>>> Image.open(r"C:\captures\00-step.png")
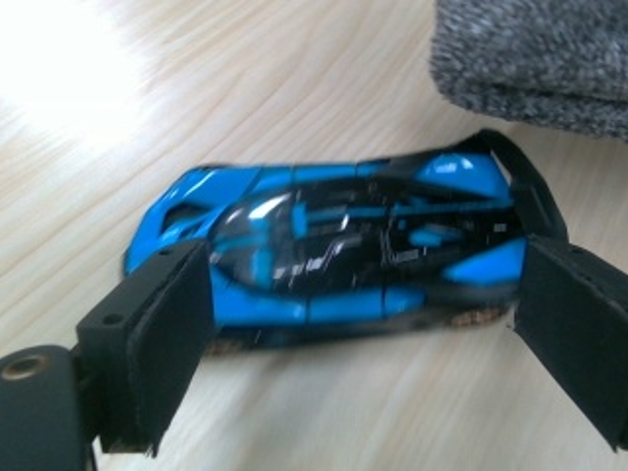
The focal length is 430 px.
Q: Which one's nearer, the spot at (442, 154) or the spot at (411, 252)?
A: I'd say the spot at (411, 252).
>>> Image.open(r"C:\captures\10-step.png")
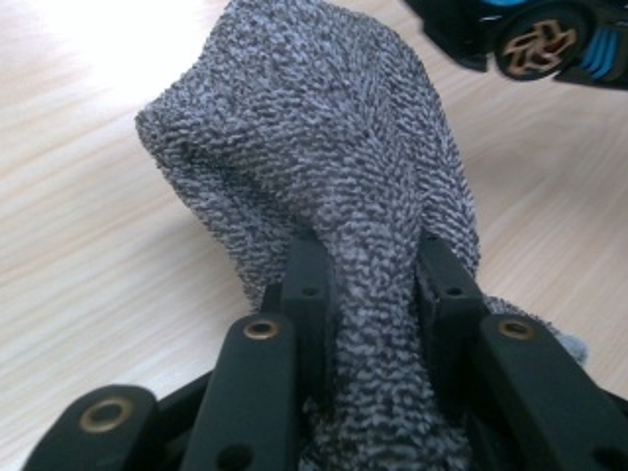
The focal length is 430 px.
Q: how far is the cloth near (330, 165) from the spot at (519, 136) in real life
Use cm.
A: The distance is about 16.8cm.
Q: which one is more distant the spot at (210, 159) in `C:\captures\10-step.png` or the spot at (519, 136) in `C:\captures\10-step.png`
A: The spot at (519, 136) in `C:\captures\10-step.png` lies farther out.
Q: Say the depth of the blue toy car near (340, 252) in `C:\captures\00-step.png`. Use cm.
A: 13.5cm or so.
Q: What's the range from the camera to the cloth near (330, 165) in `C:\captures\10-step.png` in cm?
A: It's about 9.2cm away.
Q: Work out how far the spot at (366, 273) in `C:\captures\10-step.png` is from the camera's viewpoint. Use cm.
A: I'd say 8.3cm.
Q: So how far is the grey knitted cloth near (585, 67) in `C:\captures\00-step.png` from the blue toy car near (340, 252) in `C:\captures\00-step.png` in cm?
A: I'd say 8.9cm.
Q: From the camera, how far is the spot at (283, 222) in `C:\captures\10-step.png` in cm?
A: That's 10.1cm.
